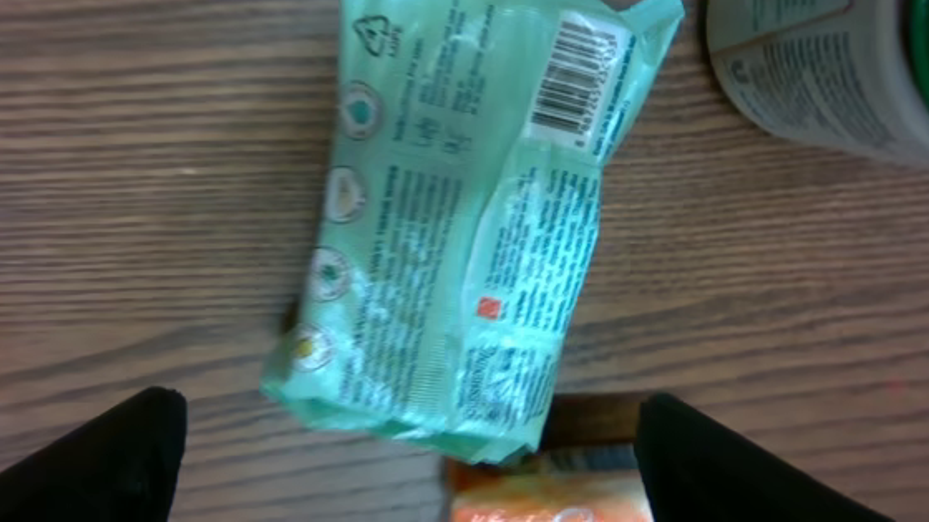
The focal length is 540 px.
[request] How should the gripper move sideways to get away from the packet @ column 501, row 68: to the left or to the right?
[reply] left
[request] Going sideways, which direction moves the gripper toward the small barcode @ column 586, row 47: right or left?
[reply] right
